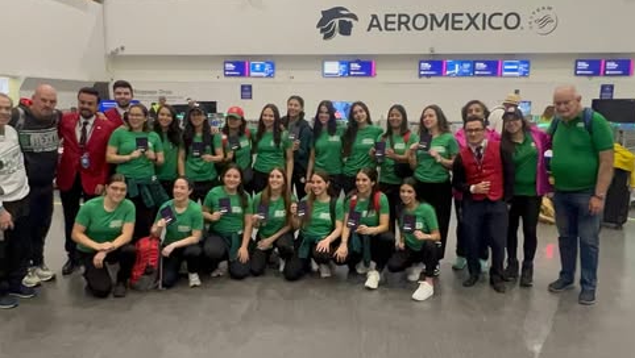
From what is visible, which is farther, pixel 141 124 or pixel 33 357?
pixel 141 124

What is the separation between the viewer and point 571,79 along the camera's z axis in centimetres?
1135

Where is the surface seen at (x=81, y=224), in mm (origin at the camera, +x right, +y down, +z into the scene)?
(-1753, 337, 3558)

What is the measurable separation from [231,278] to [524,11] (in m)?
10.1

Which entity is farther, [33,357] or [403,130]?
[403,130]

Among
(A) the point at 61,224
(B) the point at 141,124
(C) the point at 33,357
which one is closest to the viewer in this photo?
(C) the point at 33,357

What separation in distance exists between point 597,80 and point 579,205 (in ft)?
30.4

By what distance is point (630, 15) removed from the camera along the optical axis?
10.9 m

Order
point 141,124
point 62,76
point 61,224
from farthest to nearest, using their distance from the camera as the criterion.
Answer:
point 62,76 → point 61,224 → point 141,124

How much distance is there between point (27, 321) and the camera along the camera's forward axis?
315cm

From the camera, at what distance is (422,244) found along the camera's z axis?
383 centimetres

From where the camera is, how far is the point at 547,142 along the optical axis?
379 centimetres

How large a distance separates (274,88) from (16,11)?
18.7ft

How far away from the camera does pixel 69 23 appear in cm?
1130

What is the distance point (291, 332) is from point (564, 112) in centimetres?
243

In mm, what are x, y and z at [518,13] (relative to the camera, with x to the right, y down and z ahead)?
(4600, -3790, 11133)

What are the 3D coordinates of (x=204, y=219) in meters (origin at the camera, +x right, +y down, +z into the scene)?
(-0.94, 0.33, 4.01)

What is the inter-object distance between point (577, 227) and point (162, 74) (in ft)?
35.9

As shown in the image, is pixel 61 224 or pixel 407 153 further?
pixel 61 224

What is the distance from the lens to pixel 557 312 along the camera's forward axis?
3.42 metres

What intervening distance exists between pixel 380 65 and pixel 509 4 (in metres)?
3.20

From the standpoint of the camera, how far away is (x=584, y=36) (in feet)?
36.2

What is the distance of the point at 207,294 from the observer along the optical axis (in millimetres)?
3668
